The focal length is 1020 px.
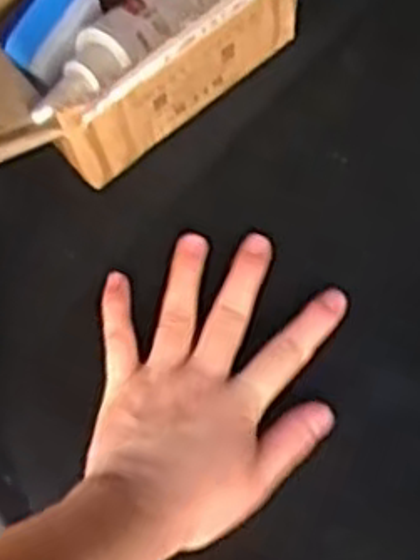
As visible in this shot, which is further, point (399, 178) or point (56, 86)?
point (399, 178)

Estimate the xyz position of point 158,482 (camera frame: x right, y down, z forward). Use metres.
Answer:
(-0.025, 0.100, 0.499)

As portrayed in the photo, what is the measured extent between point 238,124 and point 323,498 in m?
0.215

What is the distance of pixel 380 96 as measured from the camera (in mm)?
575

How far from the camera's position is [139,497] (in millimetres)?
486

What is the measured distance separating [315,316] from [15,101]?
19.4 centimetres

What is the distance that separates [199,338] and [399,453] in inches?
4.91

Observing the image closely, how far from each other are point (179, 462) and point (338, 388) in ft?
0.333

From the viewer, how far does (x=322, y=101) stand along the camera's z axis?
1.904 ft

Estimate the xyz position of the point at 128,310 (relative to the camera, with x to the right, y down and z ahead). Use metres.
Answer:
(-0.045, 0.017, 0.560)

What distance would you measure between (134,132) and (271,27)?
9.7 centimetres

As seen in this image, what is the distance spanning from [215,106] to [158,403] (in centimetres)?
17.5

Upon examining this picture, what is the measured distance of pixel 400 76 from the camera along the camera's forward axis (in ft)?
1.880

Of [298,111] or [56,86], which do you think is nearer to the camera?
[56,86]

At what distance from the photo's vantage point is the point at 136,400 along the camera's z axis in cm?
53.4

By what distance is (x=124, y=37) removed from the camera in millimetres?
503

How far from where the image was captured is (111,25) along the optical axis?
506 mm

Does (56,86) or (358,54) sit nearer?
(56,86)

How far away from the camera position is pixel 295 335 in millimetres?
551

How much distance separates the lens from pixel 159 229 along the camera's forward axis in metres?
0.574

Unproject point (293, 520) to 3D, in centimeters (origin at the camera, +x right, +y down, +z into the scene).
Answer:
(4.5, 12.9, 53.8)
